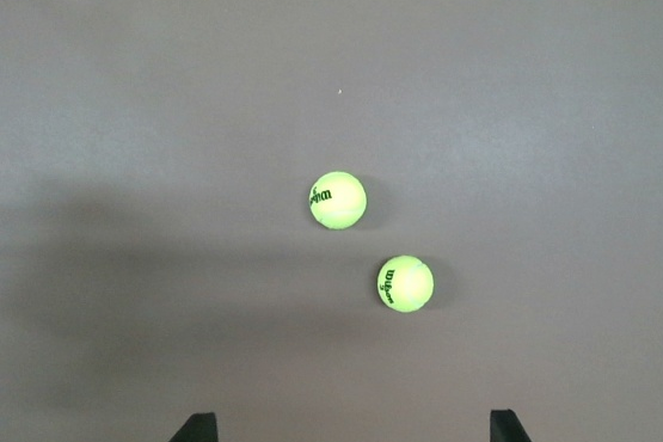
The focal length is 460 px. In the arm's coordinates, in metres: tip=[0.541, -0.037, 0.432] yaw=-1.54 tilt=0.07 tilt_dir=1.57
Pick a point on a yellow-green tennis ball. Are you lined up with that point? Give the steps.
Yellow-green tennis ball: pixel (338, 196)
Going straight down, the gripper lands at: (395, 264)
Error right in the picture ≈ -0.063 m
Error up in the picture ≈ 0.081 m
Picture right, in the arm's axes = (cos(yaw), sin(yaw)) = (cos(-1.54), sin(-1.54)) = (0.031, -1.000)
Picture up, in the arm's axes = (-sin(yaw), cos(yaw)) = (1.000, 0.031)
Move = error right × picture right + error up × picture up = -0.063 × (0.031, -1.000) + 0.081 × (1.000, 0.031) = (0.079, 0.066) m
Goal = tip + move = (0.541, -0.037) + (0.079, 0.066) = (0.620, 0.029) m
Distance to move = √(0.079² + 0.066²) = 0.103 m
Lined up (within 0.02 m)? 0.103 ≥ 0.02, so no
